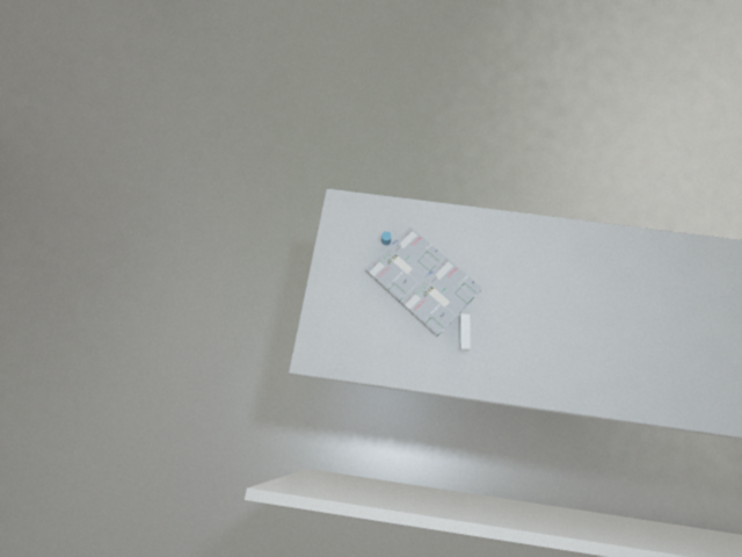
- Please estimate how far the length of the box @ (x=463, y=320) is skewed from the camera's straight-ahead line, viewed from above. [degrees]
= 3
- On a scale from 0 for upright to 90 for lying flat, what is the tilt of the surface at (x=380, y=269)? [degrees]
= 90
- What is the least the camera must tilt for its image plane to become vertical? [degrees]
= 69
